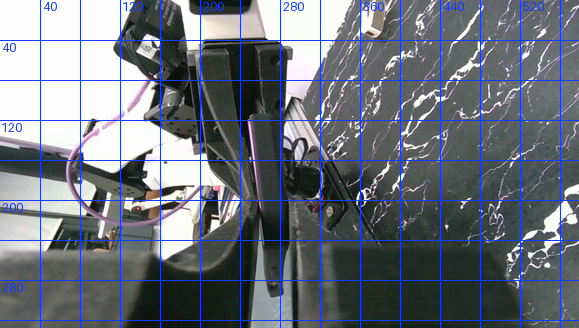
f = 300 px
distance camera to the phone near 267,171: 0.129 m
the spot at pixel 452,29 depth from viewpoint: 0.390 m
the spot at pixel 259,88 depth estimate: 0.216 m
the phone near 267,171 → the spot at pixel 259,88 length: 0.106 m
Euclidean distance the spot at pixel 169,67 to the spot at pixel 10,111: 0.627 m
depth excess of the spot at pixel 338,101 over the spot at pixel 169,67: 0.329 m
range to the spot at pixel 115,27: 0.601 m
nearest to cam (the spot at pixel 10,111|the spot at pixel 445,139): The spot at pixel 445,139
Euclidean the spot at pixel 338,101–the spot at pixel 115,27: 0.483 m
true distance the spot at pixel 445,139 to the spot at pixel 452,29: 0.152 m
